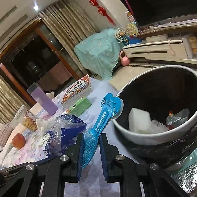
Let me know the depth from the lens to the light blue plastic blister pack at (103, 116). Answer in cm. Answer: I'd estimate 11.9 centimeters.
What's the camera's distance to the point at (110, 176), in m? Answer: About 0.060 meters from the camera.
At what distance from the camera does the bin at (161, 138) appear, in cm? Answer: Somewhere near 11.6 centimeters.
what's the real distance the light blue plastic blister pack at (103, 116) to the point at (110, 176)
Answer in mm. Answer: My estimate is 66 millimeters.
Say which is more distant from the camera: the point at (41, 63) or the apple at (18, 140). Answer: I think the point at (41, 63).
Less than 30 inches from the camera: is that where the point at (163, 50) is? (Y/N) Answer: N.
